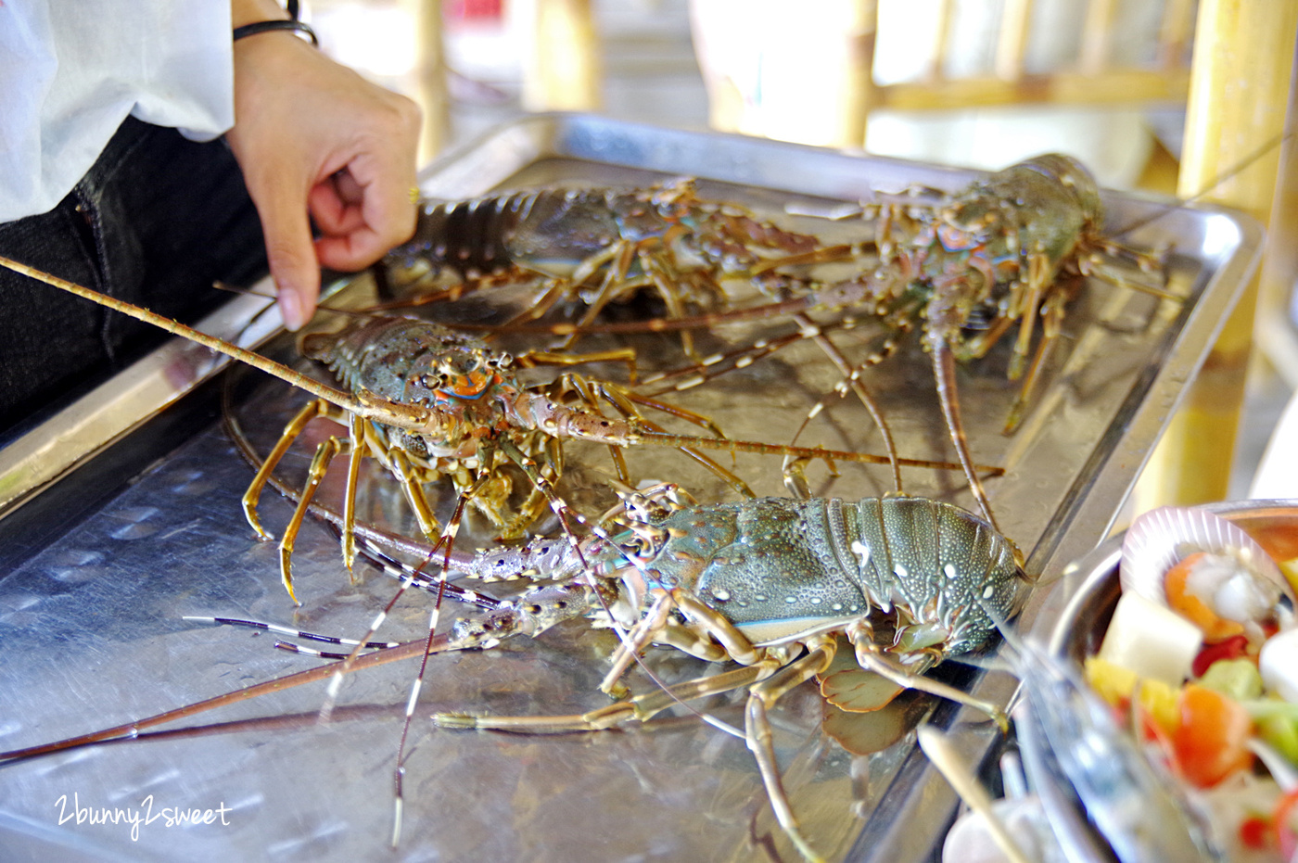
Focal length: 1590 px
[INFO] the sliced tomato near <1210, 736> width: 3.8 centimetres
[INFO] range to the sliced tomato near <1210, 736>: 63.0 centimetres
